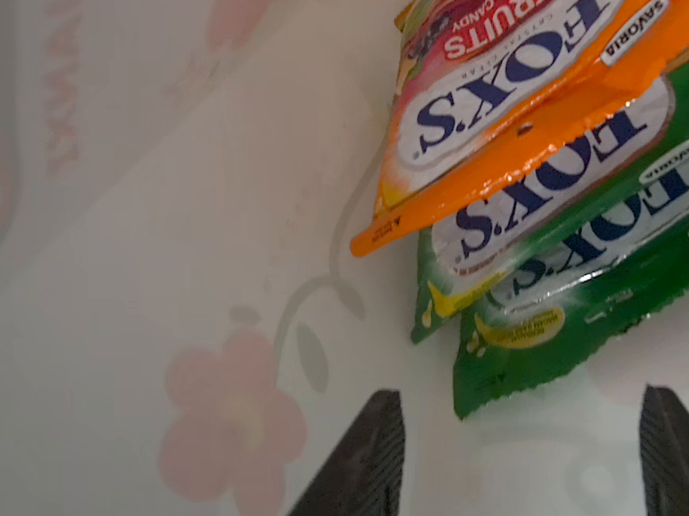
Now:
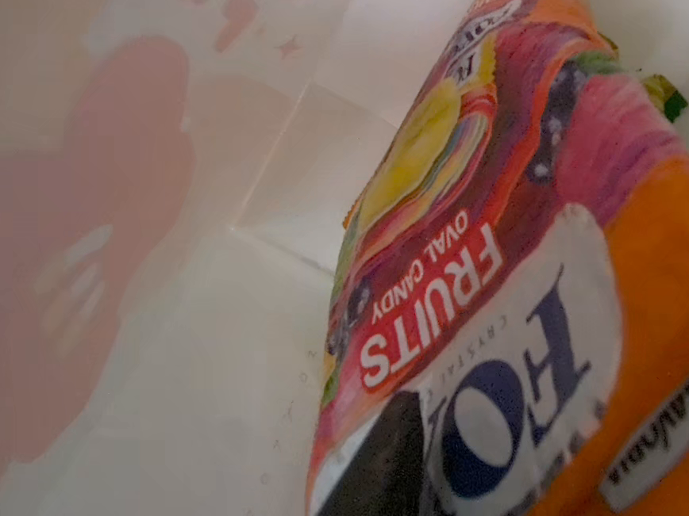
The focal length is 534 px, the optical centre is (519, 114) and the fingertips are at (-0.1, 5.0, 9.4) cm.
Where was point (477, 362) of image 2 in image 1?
[531, 35]
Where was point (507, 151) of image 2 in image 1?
out of view
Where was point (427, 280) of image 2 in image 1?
[496, 7]
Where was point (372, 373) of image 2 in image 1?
[453, 53]
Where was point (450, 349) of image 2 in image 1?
[511, 35]
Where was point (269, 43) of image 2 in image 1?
out of view
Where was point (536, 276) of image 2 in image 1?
out of view
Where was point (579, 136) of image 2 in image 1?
out of view
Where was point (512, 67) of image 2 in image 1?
out of view
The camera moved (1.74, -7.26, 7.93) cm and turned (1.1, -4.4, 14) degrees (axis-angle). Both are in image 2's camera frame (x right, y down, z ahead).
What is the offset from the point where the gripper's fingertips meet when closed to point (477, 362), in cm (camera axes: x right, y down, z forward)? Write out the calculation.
In image 1: (531, 35)
Lens distortion: small, but non-square pixels can throw off triangulation
Estimated depth ≈ 8.9 cm
Right of the camera ≈ -0.7 cm
Down from the camera ≈ 3.8 cm
Offset = (right, down, depth) − fingertips = (-0.7, 3.8, 8.9) − (-0.1, 5.0, 9.4) = (-0.6, -1.2, -0.5) cm
Is that point where the fingertips would close? maybe
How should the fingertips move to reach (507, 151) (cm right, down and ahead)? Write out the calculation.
In image 1: out of view, so can't triangulate
Estimated depth ≈ 12.2 cm
Right of the camera = (x − centre x) × depth ÷ focal length = (507 − 519) × 12.2 ÷ 534 = -0.3 cm
Down from the camera = (y − centre y) × depth ÷ focal length = (151 − 114) × 12.2 ÷ 534 = 0.8 cm
Offset = (right, down, depth) − fingertips = (-0.3, 0.8, 12.2) − (-0.1, 5.0, 9.4) = (-0.2, -4.2, 2.8) cm
Is that point where the fingertips would close? no
